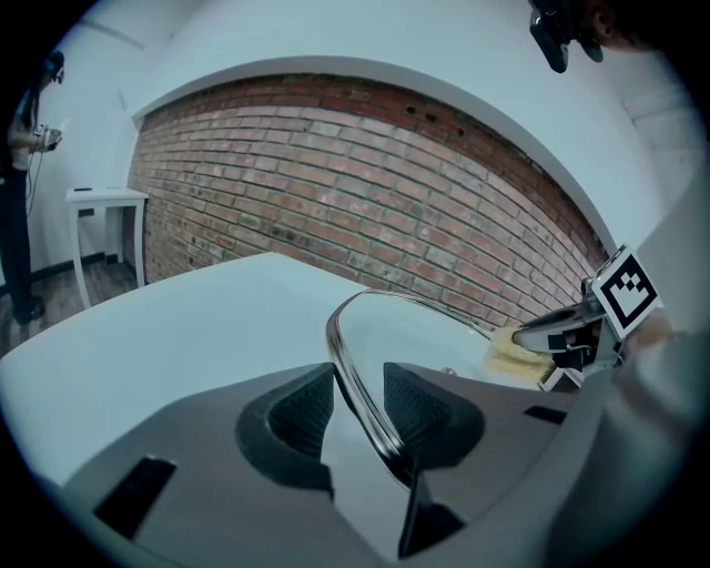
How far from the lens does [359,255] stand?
1.870 ft

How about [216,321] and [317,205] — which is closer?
[216,321]

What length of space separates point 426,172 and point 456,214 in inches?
6.84

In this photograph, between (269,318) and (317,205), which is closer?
(269,318)

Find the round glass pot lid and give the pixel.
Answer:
(444, 333)

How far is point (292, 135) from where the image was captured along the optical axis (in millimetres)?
475

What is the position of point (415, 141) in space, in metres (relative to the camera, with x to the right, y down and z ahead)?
(0.196, -0.475, 0.447)

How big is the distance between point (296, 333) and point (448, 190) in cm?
60.5

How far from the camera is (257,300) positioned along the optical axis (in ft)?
0.78

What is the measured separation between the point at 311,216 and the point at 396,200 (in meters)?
0.29

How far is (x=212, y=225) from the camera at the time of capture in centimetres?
59.5

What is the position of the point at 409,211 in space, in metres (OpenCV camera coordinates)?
(0.174, -0.236, 0.515)

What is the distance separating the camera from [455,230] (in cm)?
51.3

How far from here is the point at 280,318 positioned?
218 millimetres

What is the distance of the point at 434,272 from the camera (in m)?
0.56

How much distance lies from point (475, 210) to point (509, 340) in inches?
19.25

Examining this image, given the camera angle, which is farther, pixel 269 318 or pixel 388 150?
pixel 388 150

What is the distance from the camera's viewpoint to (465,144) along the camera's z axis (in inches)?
16.73
